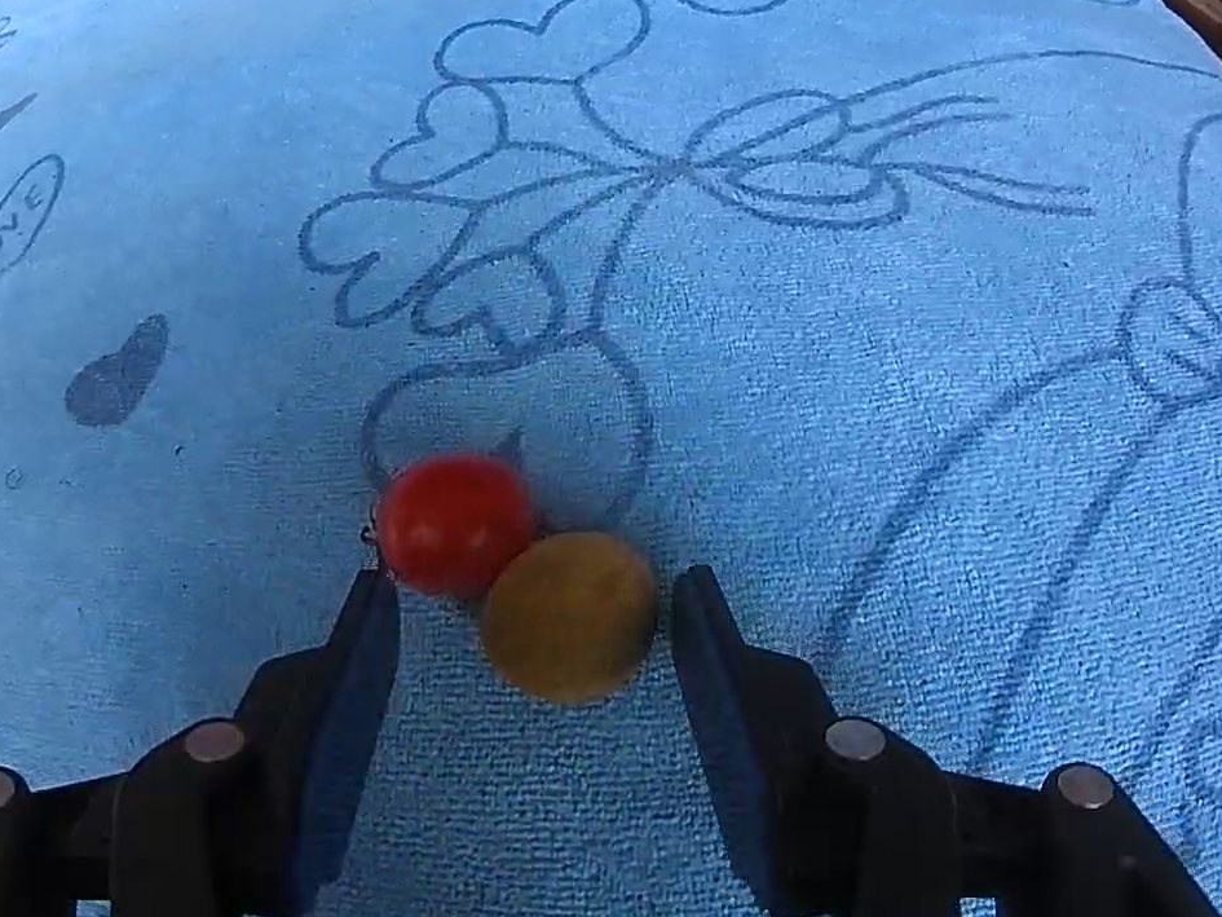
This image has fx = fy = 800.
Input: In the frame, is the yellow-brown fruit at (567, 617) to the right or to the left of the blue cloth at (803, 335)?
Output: left
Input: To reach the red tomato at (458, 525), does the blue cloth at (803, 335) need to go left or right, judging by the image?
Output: left
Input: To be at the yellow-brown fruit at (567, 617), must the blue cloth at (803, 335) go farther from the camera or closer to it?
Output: closer
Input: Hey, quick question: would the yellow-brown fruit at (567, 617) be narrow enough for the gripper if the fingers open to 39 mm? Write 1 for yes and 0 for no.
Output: 1
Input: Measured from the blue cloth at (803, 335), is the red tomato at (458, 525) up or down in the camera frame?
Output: down
